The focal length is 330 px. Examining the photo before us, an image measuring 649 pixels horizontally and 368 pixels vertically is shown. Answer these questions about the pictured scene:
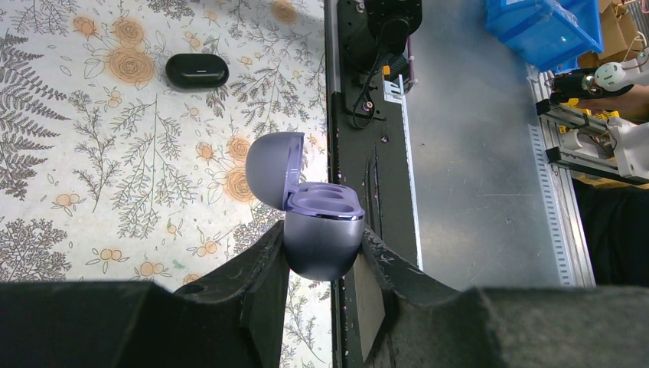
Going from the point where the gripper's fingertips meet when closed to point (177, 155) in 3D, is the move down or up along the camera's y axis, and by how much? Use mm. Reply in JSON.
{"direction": "up", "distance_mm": 53}

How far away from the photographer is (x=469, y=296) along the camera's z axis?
41mm

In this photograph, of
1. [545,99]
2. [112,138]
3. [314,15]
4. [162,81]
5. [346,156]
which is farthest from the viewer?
[545,99]

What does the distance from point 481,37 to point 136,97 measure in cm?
65.7

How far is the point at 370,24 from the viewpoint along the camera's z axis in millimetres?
395

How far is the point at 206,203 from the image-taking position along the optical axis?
0.348 meters

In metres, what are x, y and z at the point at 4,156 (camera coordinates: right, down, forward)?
(-0.277, -0.027, 0.281)

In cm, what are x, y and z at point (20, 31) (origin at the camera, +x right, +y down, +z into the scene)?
(-28.9, -14.8, 30.9)

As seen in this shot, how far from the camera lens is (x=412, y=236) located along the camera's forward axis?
0.462 m

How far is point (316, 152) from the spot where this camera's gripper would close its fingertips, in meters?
0.286

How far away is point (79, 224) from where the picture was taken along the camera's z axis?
29.3cm

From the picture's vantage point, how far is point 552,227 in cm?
63.3

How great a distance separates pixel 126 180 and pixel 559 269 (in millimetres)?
713

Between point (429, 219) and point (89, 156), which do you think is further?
point (429, 219)

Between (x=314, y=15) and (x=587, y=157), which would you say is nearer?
(x=314, y=15)

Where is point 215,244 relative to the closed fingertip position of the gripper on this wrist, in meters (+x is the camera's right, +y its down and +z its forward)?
(-0.113, 0.041, 0.193)

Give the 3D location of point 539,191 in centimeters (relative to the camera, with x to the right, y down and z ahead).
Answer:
(41.8, 0.7, 64.1)

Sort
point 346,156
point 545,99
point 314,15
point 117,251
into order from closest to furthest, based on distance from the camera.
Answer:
point 117,251 < point 346,156 < point 314,15 < point 545,99

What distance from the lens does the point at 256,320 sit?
79mm

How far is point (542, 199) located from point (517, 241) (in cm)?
13.2

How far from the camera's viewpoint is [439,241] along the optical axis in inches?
19.09

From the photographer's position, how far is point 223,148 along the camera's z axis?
0.372m

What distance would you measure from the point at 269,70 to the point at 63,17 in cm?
21.6

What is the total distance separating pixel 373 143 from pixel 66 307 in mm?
454

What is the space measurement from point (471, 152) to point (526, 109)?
236mm

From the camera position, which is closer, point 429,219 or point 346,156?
point 346,156

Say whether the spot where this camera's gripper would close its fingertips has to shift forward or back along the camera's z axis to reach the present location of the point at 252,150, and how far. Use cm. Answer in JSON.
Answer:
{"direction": "back", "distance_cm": 4.1}
